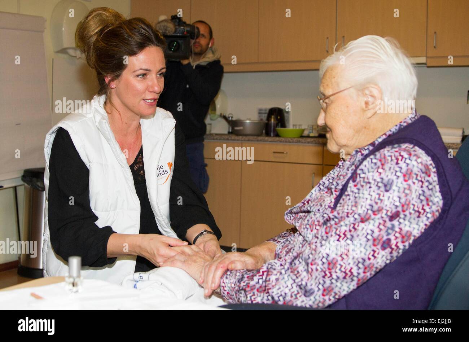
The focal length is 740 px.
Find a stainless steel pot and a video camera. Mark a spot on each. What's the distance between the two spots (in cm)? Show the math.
Stainless steel pot: at (244, 126), depth ≈ 480.4 cm
Video camera: at (177, 37), depth ≈ 439.1 cm
Offset across the image ≈ 64.2 cm
Depth offset = 480.4 − 439.1 = 41.3 cm
Straight-line distance = √(offset across the image² + depth offset²) = √(64.2² + 41.3²) = 76.3 cm
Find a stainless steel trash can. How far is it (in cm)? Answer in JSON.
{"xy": [33, 223], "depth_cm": 413.6}
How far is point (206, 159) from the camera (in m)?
4.845
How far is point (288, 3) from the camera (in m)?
4.684
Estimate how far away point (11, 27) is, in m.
4.091
